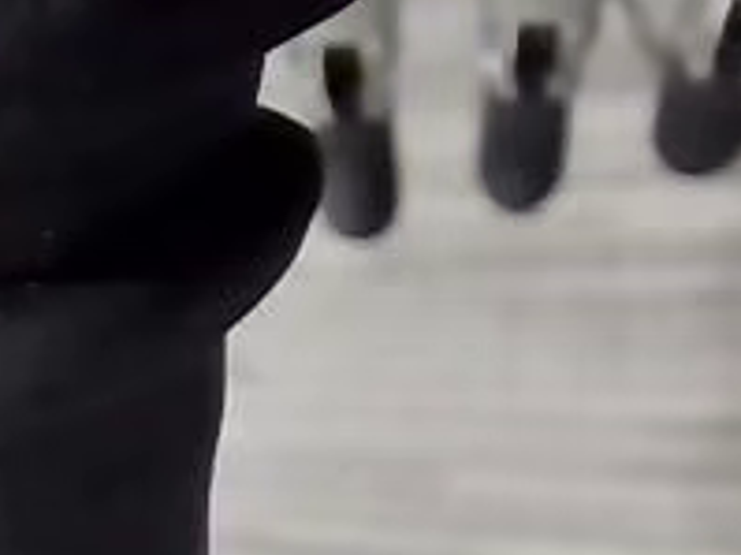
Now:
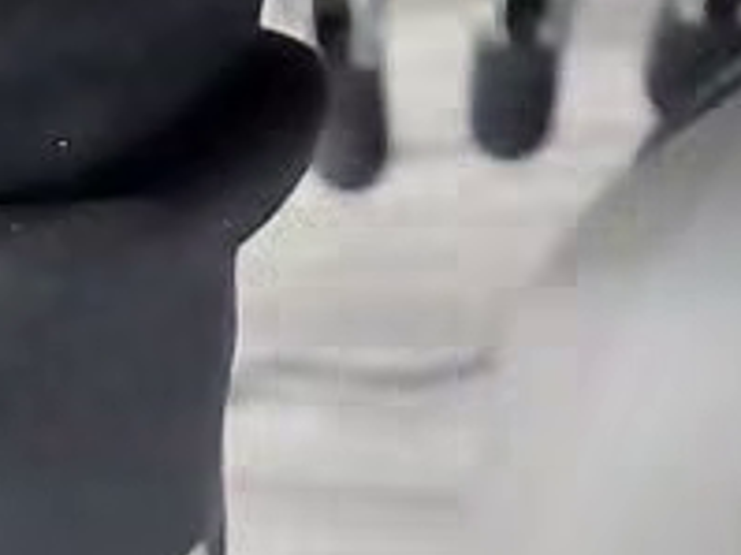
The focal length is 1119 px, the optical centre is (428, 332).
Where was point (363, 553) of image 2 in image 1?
out of view
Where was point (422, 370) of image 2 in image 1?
out of view
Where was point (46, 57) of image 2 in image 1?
on the gripper
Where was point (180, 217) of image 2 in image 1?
on the gripper
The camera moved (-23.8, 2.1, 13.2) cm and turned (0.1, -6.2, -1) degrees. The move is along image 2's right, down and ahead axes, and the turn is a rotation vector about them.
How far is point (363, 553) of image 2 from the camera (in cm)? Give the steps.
Same point in image 1: out of view, so can't triangulate
Depth by eye ≈ 63.0 cm
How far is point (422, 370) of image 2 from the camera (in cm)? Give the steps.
Same point in image 1: out of view, so can't triangulate
Depth by eye ≈ 62.8 cm
